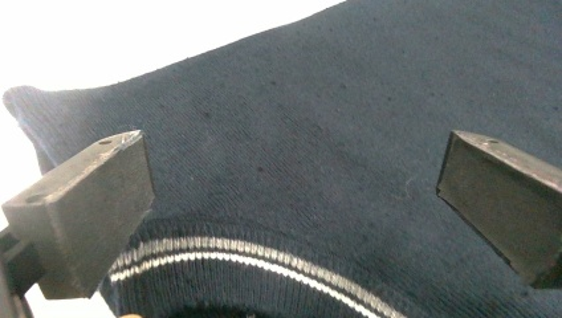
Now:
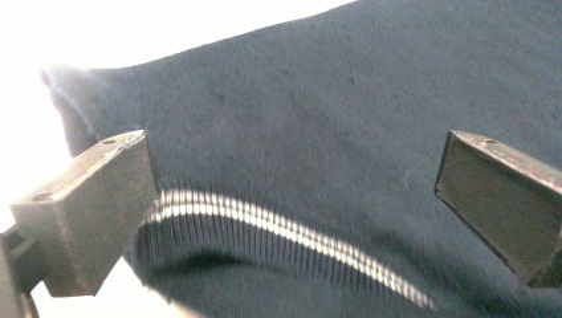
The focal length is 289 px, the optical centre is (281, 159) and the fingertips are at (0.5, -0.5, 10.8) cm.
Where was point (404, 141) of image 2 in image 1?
[402, 146]
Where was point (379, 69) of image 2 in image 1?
[371, 72]
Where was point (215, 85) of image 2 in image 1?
[200, 102]
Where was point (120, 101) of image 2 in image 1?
[97, 127]
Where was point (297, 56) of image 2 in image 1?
[284, 64]
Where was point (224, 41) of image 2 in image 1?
[208, 54]
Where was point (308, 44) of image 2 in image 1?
[295, 51]
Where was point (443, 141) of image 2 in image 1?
[443, 142]
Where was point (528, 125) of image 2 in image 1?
[529, 119]
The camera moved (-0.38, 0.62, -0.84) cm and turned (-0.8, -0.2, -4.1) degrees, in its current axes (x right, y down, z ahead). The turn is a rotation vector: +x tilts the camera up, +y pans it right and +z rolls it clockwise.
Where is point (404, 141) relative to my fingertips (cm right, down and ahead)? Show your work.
In image 1: (402, 146)
Lens distortion: small
Corrected for the turn = (402, 146) rotated by (0.8, 0.2, 4.1) degrees = (404, 151)
Disparity in y = 151 - 141 = 10 px
Pixels from centre = 151 - 159 = -8 px
Depth = (focal length * move down - pixels from centre * move ahead) / disparity = (289 * 0.62 - (-8) * (-0.84)) / 10 = (179.18 - 6.72) / 10 = 172.46 / 10 = 17.2 cm
Right of the camera = (x - centre x) * depth / focal length = (404 - 281) * 17.2 / 289 = 7.3 cm
Down from the camera = (y - centre y) * depth / focal length = (141 - 159) * 17.2 / 289 = -1.1 cm
Offset = (right, down, depth) - fingertips = (7.3, -1.1, 17.2) - (0.5, -0.5, 10.8) = (6.8, -0.6, 6.4) cm
Between the fingers? no
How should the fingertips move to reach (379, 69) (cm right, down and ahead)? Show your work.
In image 1: (371, 72)
Lens distortion: small
Corrected for the turn = (371, 72) rotated by (0.8, 0.2, 4.1) degrees = (379, 74)
Disparity in y = 74 - 69 = 5 px, too small to triangulate
Depth ~ 21.0 cm
Right of the camera = (x - centre x) * depth / focal length = (379 - 281) * 21.0 / 289 = 7.1 cm
Down from the camera = (y - centre y) * depth / focal length = (69 - 159) * 21.0 / 289 = -6.5 cm
Offset = (right, down, depth) - fingertips = (7.1, -6.5, 21.0) - (0.5, -0.5, 10.8) = (6.6, -6.0, 10.2) cm
Between the fingers? no
